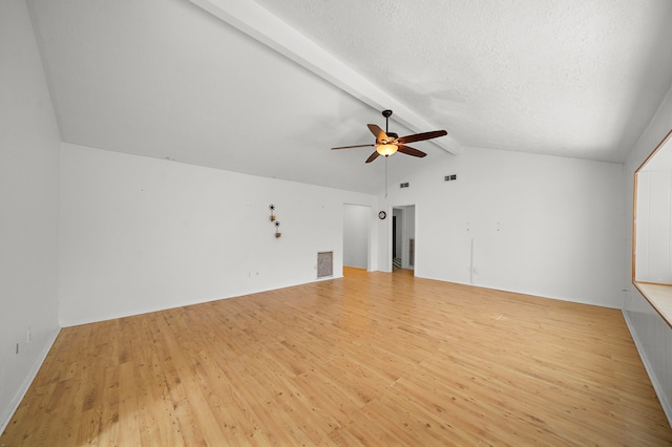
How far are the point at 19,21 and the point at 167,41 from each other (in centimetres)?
91

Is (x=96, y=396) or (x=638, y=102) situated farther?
(x=638, y=102)

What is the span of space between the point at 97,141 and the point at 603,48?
5.52 metres

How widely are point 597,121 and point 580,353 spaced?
268 centimetres

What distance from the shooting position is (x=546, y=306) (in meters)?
4.18

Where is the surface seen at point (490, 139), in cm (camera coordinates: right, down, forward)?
(299, -163, 461)

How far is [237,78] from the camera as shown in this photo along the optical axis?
8.95 feet

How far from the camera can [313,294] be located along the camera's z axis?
4926 millimetres

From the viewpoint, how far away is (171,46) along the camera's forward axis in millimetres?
2252

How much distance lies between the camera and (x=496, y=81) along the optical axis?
2527 mm

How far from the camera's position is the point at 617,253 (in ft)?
13.6

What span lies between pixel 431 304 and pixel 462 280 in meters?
2.12

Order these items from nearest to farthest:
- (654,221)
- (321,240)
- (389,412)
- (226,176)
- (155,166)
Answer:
(389,412) < (654,221) < (155,166) < (226,176) < (321,240)

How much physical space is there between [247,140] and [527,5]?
3547 mm

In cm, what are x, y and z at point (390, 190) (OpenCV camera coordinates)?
(166, -101, 730)

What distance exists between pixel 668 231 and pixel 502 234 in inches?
103

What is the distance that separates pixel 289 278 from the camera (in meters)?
5.62

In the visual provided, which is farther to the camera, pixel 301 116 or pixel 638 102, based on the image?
pixel 301 116

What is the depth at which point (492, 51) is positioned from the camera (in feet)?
6.86

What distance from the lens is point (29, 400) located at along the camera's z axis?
1.84 meters

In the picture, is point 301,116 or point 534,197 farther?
point 534,197

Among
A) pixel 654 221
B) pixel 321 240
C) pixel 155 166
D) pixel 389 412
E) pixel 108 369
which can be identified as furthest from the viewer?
pixel 321 240

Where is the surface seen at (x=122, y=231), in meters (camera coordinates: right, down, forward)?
(-3.23, 0.12, 3.61)
